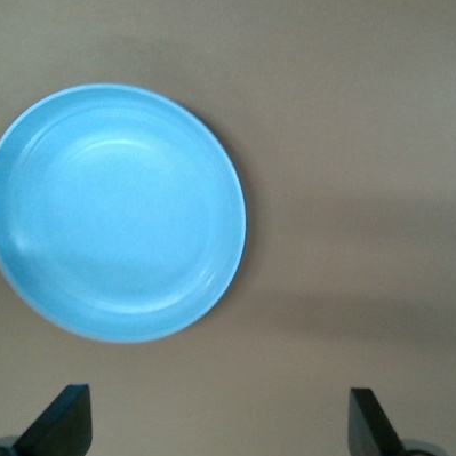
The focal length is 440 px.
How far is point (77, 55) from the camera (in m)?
0.325
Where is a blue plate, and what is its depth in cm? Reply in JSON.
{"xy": [114, 207], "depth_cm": 34.8}
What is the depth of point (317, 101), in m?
0.330
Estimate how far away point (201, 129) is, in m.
0.317
